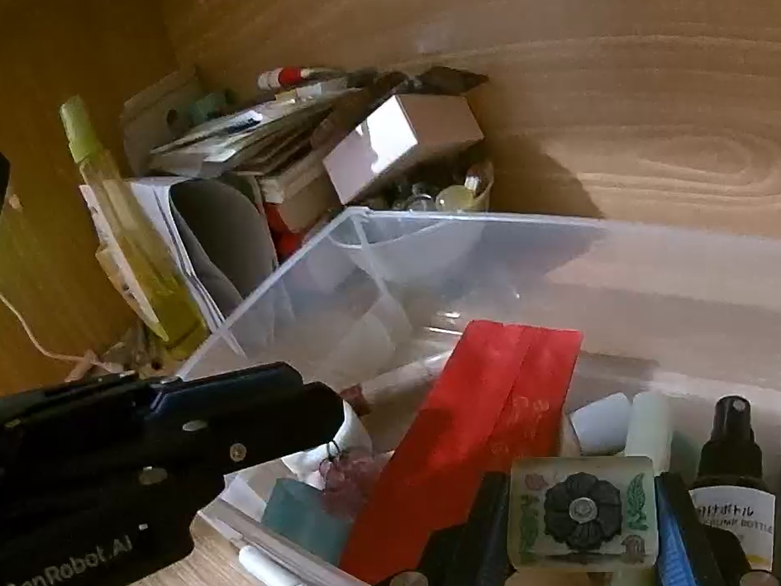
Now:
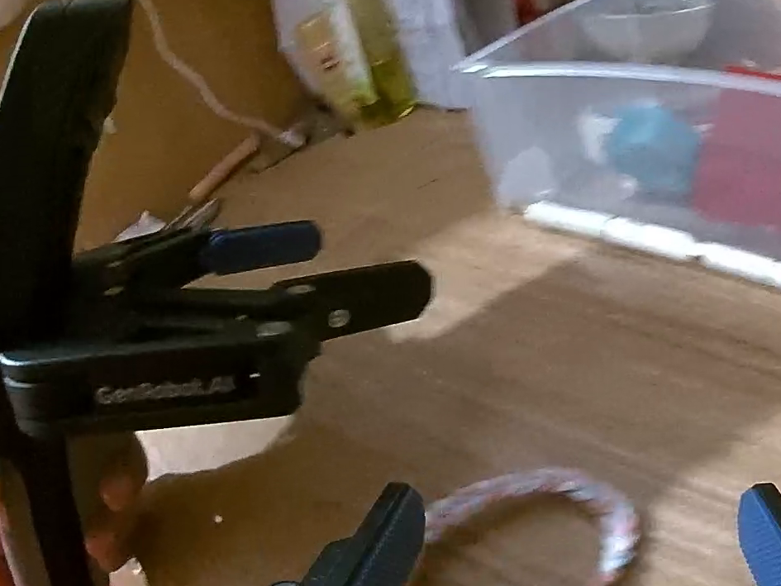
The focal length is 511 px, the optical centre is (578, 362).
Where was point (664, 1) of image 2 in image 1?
[402, 228]
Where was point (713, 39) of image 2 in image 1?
[453, 276]
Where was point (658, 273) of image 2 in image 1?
out of view
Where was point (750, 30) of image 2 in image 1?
[490, 264]
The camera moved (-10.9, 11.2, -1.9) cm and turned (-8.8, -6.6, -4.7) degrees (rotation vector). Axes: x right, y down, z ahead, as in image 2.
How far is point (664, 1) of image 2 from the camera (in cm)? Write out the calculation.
Same point in image 1: (402, 228)
Lens distortion: too large to triangulate
Depth: about 25.0 cm
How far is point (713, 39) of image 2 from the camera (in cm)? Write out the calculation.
Same point in image 1: (453, 276)
Lens distortion: too large to triangulate
Depth: about 25.5 cm
